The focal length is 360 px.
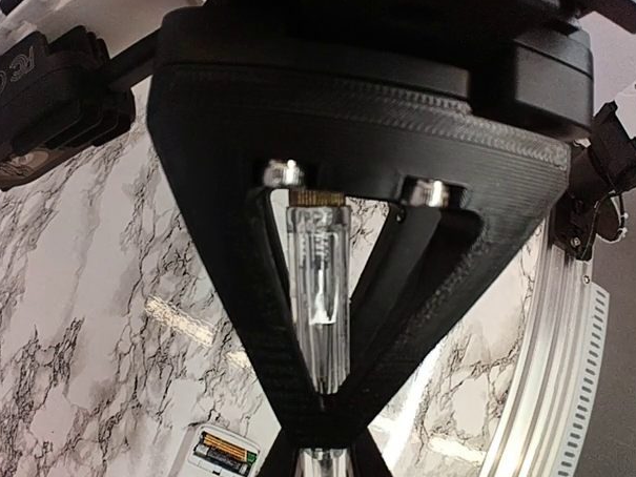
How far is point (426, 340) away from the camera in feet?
0.202

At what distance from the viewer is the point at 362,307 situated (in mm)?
95

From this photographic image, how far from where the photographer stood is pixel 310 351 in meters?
0.083

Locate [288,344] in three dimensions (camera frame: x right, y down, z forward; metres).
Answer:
(-0.005, 0.019, 0.062)

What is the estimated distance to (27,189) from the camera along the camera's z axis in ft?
0.997

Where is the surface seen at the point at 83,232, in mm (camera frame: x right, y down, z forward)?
(-228, -7, 294)

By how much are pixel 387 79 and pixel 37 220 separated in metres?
0.393

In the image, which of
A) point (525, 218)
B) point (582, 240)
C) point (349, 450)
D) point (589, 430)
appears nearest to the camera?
point (525, 218)

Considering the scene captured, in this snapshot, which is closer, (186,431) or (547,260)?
(186,431)

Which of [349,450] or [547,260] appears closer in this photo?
[349,450]

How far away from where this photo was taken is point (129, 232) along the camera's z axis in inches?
11.83

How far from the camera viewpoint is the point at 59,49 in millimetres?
60

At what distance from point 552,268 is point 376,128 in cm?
39.4

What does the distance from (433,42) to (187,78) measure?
0.032 meters

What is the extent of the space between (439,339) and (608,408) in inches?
16.35

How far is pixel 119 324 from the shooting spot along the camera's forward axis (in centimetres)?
26.8

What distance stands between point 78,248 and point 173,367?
15.0 centimetres

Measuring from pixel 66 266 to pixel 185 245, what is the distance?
125 mm

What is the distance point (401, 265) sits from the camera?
93 mm

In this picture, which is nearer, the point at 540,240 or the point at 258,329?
the point at 258,329

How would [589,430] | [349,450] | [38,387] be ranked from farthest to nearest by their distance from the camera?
[589,430], [38,387], [349,450]

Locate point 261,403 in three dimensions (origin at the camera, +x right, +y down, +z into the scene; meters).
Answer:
(-0.045, 0.131, 0.259)

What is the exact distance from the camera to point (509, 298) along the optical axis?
31.8 cm
